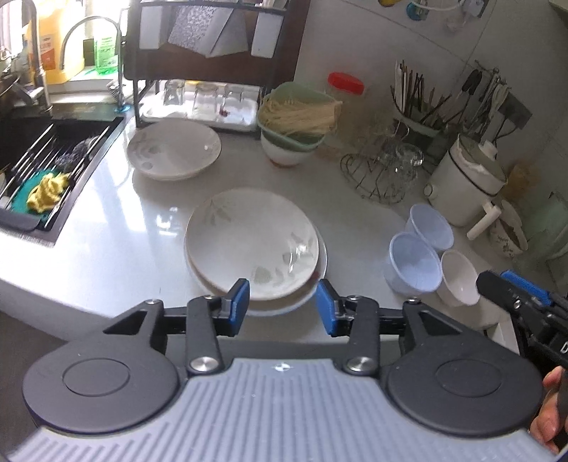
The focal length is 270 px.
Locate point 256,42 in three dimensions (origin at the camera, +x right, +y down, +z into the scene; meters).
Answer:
(-0.048, -0.340, 0.417)

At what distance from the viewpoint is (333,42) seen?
0.530 metres

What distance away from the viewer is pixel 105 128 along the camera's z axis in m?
0.509

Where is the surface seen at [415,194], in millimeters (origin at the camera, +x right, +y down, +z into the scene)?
(340, -74, 617)

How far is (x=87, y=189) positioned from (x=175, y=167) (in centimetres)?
17.7

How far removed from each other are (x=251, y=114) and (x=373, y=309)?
1.985 feet

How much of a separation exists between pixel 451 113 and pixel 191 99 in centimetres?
72.2

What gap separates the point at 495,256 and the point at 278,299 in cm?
64.4

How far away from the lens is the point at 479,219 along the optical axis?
2.096 feet

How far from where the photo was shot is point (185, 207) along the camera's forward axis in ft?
1.370

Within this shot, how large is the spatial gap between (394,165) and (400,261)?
7.77 inches

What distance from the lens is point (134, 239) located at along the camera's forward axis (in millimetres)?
355

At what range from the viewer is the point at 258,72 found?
48.6cm

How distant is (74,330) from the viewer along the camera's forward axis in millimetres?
275

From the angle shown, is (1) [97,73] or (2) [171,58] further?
(1) [97,73]

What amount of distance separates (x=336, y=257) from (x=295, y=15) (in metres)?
0.511

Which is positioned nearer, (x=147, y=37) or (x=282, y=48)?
(x=147, y=37)

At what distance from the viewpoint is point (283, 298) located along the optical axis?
1.080 ft

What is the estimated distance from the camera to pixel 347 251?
0.447 metres

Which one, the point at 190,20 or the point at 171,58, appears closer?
the point at 190,20

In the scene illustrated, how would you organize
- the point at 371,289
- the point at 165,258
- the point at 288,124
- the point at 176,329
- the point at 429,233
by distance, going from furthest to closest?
the point at 429,233 → the point at 288,124 → the point at 371,289 → the point at 165,258 → the point at 176,329

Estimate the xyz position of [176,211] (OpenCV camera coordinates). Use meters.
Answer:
(-0.172, -0.020, 0.409)

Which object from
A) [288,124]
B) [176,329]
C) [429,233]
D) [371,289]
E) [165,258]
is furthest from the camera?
[429,233]
